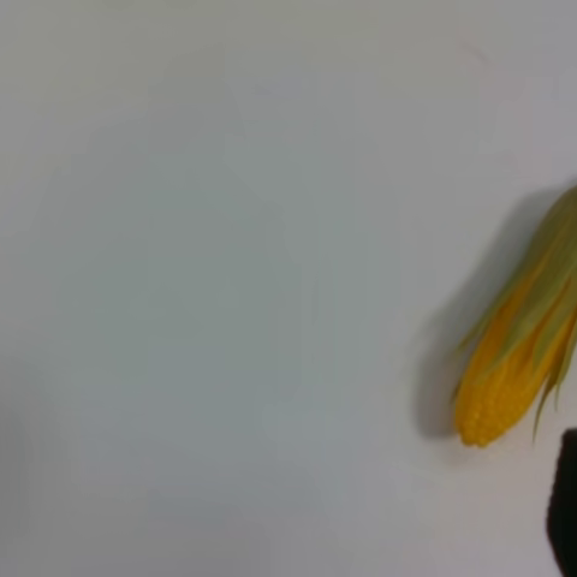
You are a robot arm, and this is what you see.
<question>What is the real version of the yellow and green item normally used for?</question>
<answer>Eating as food</answer>
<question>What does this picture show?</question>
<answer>An ear of yellow corn with green husk leaves lies on a plain pale surface, with a dark object at the lower right edge.</answer>
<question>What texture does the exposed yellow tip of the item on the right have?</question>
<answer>It is bumpy, with small rounded kernels.</answer>
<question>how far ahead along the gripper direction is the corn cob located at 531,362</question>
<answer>24.4 cm</answer>
